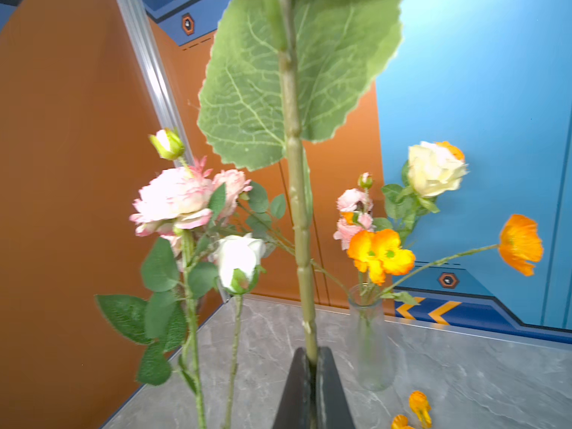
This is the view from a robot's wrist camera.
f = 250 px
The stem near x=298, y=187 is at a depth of 7.5 cm.
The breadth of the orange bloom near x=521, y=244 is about 5.4 cm.
